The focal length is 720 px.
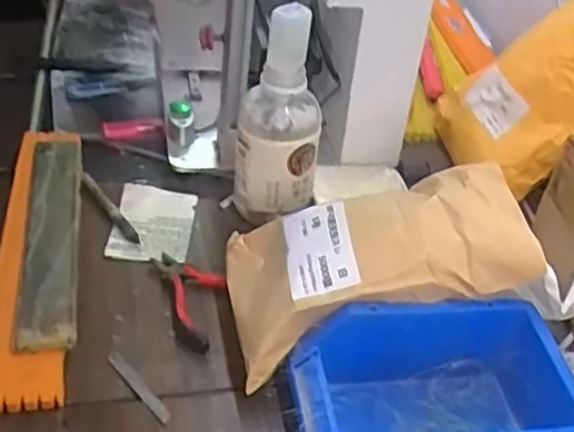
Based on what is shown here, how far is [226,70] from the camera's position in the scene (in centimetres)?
76.6

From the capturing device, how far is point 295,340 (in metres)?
0.52

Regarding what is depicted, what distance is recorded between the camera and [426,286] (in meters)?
0.51

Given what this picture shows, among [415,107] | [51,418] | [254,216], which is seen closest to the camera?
[51,418]

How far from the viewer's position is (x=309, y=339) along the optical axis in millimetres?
521

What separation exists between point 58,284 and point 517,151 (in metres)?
0.45

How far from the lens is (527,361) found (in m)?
0.53

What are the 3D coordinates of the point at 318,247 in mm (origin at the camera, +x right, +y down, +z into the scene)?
(24, 24, 535)

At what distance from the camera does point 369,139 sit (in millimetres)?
745

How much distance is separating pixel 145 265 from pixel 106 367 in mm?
121

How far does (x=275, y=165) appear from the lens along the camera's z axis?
65.4 centimetres

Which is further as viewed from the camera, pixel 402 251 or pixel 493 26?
pixel 493 26

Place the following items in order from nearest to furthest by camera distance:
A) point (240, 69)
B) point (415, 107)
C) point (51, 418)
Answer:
point (51, 418)
point (240, 69)
point (415, 107)

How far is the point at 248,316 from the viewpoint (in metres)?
0.55

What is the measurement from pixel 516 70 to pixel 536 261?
11.69 inches

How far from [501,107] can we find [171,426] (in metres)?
0.48

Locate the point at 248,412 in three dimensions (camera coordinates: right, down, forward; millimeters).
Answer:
(-28, 142, 521)

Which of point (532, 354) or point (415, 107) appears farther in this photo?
point (415, 107)

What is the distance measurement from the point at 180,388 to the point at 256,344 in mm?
68

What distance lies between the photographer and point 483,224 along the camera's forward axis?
0.51 meters

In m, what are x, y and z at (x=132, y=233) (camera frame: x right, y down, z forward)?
(-0.140, 0.016, 0.657)

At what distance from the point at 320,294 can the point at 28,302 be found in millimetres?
232

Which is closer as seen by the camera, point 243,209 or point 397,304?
point 397,304
